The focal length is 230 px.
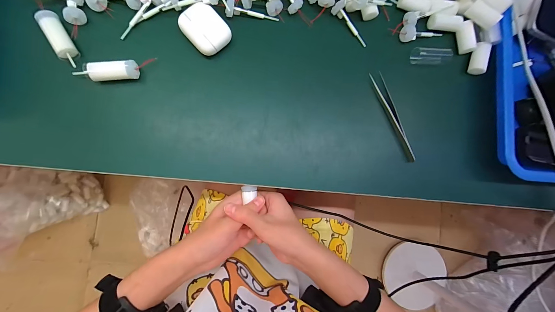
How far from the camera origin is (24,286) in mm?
907

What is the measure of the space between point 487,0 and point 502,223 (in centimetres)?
115.2

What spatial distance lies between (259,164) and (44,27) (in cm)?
28.7

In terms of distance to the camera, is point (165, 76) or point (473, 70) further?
point (473, 70)

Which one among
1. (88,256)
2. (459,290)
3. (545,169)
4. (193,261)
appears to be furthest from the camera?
(459,290)

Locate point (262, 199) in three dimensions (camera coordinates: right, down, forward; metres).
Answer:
(-0.020, 0.056, 0.301)

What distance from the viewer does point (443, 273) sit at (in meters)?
1.089

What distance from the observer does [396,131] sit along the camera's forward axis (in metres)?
0.315

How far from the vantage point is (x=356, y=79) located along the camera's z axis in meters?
0.313

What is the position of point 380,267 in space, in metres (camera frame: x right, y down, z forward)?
(0.473, 0.510, 1.070)

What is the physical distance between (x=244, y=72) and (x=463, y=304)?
120.8 centimetres

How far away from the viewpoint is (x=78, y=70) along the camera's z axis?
271 millimetres

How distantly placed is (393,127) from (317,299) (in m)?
0.255

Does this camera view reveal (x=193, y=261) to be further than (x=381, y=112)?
No

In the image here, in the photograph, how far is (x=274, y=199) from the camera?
31.8cm

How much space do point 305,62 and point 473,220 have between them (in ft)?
4.350

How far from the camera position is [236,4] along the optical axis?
0.959ft

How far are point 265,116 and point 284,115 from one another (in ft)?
0.086

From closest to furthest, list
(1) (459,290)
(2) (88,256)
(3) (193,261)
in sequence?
1. (3) (193,261)
2. (2) (88,256)
3. (1) (459,290)

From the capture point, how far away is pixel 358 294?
0.940ft

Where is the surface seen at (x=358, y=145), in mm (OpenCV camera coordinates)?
(111, -14, 321)

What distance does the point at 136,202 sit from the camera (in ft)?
2.753

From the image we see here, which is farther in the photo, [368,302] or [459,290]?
[459,290]
